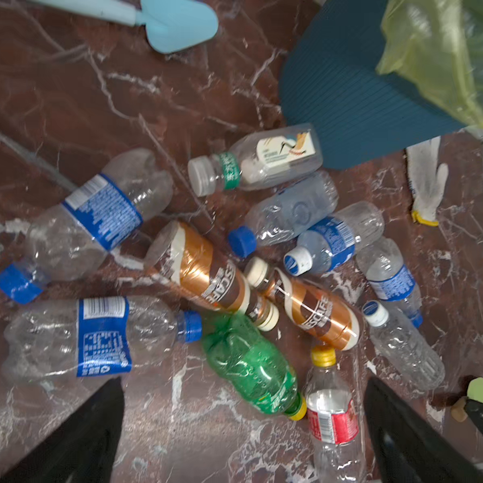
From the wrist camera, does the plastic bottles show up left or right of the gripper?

left

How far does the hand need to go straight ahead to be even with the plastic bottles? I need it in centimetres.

10.5

